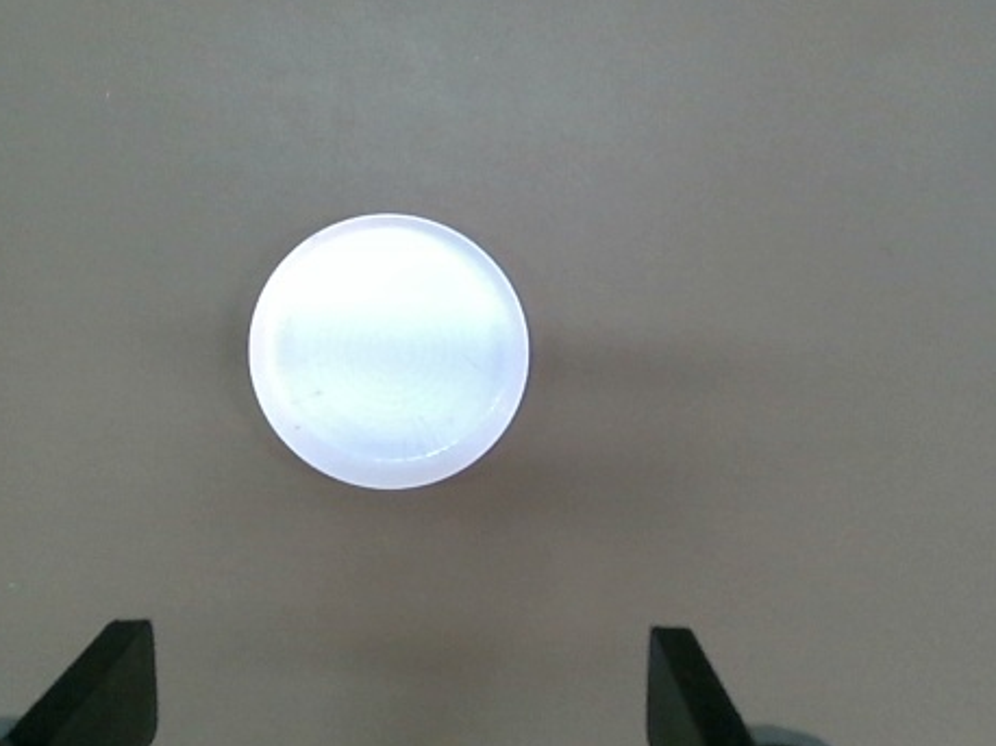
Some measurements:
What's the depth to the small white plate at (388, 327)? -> 22.0 inches.
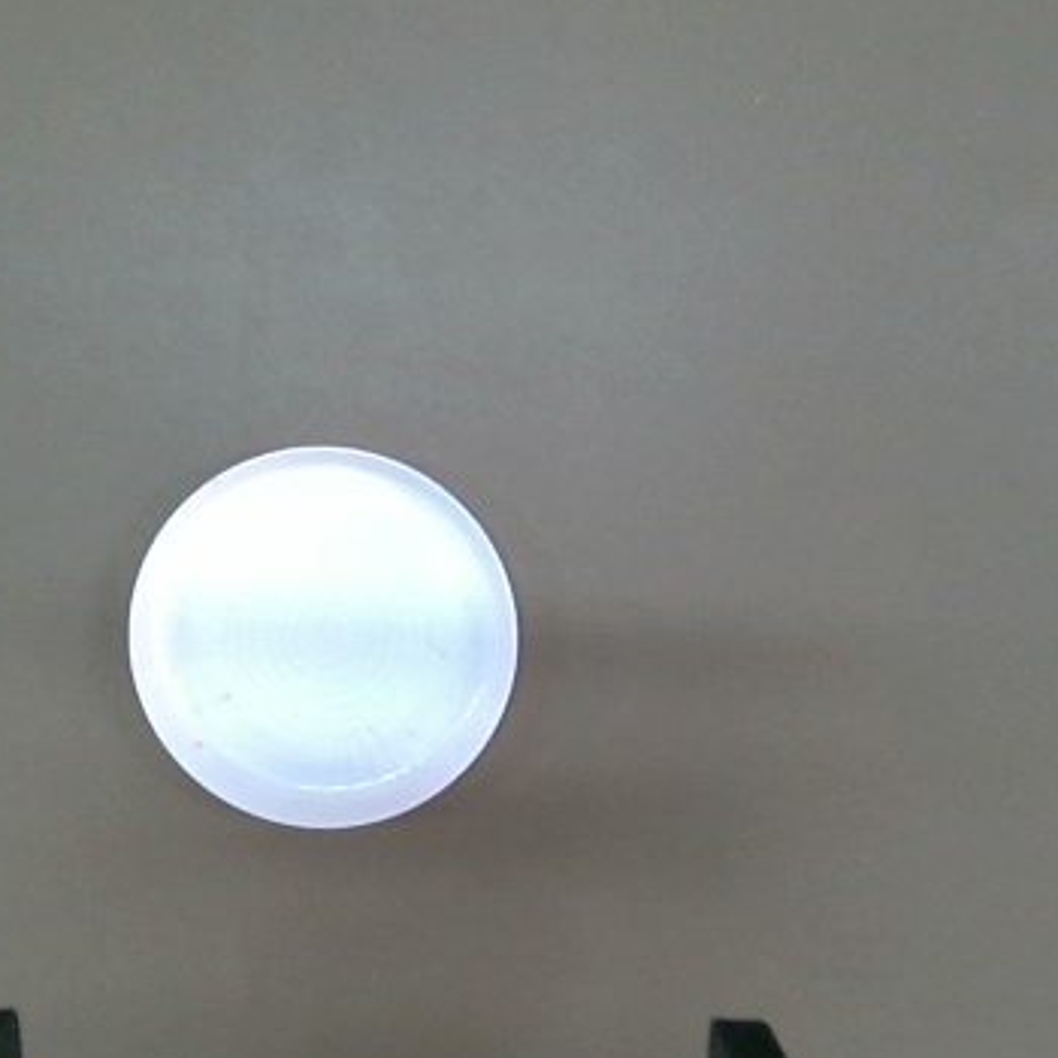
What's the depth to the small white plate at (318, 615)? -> 22.1 inches.
